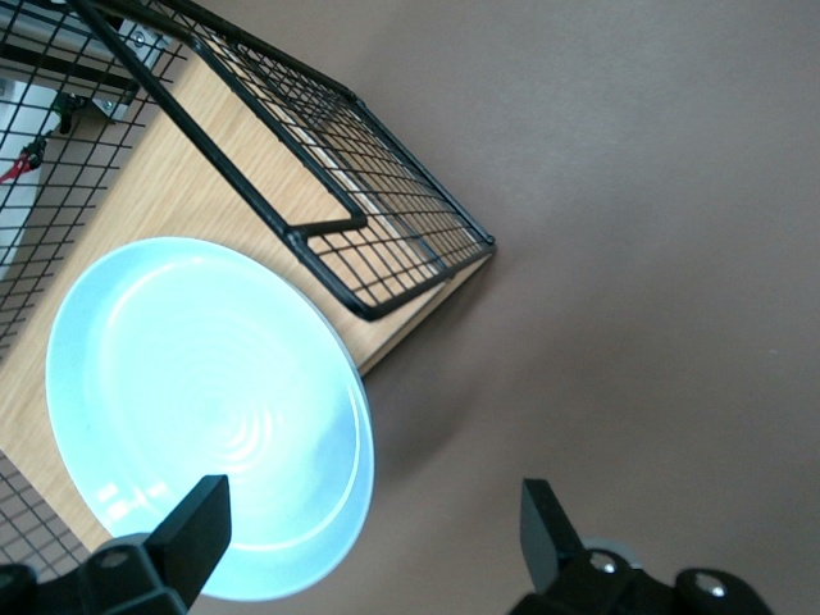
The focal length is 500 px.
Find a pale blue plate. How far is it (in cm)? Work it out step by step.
Position in the image: (194, 399)
Opposite edges: (56, 317), (366, 513)
Size in the image = sqrt((366 - 56)^2 + (513 - 317)^2) = 367 px
Physical size ≈ 18.0 cm
Distance = focal length * physical size / size in the image = 500 * 18.0 / 367 = 24.5 cm
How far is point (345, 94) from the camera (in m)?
0.34
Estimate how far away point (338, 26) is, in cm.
35.8
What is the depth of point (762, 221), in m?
0.31
